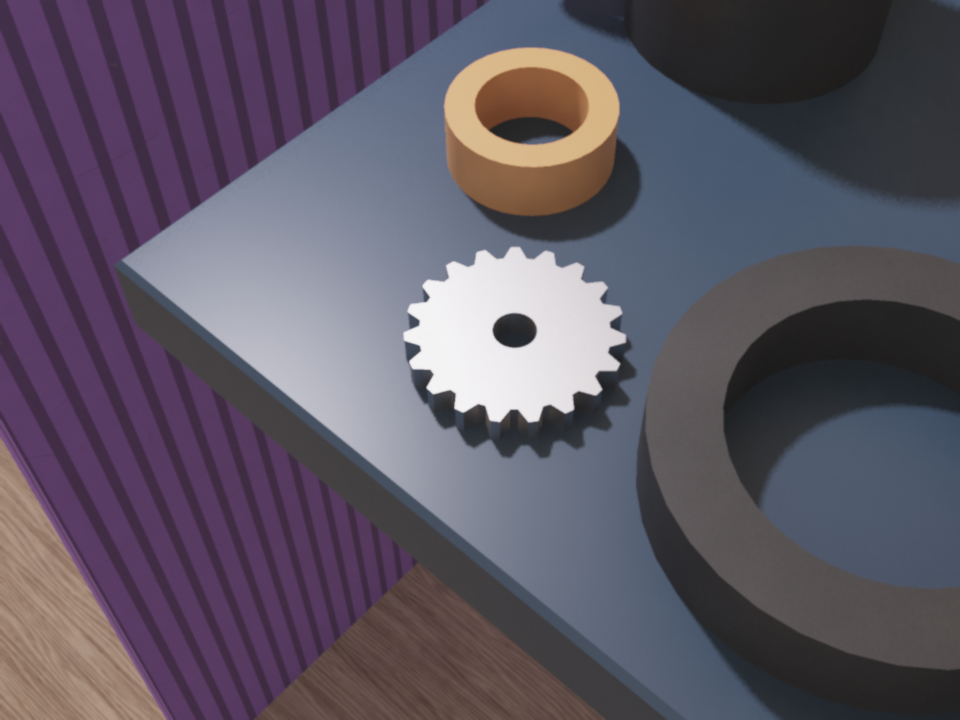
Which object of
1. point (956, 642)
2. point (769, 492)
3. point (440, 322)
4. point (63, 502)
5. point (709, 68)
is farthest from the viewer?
point (63, 502)

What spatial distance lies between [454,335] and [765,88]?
131mm

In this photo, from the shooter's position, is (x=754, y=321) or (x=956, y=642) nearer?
(x=956, y=642)

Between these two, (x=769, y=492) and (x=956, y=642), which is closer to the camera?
(x=956, y=642)

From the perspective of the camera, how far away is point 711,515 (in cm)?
26.4

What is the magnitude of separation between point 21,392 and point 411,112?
0.306 metres

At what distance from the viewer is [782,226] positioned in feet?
1.134

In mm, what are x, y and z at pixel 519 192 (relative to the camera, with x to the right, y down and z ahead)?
(11, -46, 342)

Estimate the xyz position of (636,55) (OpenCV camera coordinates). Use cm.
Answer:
(4.9, -9.5, 38.9)

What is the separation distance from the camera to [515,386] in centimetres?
30.4

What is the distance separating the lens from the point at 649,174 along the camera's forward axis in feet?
1.176

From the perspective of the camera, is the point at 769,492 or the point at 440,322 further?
the point at 440,322

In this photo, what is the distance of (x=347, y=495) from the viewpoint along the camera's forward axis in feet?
1.062

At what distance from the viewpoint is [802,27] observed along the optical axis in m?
0.353

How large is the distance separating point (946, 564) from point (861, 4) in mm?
163

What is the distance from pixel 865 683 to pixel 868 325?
93 millimetres

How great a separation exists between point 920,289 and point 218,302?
17.8 cm

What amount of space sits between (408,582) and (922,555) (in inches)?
32.74

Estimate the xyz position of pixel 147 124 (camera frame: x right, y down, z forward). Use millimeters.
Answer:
(-149, -105, 558)

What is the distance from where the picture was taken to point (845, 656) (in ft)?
0.811

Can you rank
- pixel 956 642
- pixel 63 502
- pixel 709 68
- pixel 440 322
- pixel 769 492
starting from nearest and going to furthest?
pixel 956 642 < pixel 769 492 < pixel 440 322 < pixel 709 68 < pixel 63 502

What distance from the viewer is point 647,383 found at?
1.032ft

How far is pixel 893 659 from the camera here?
9.64 inches
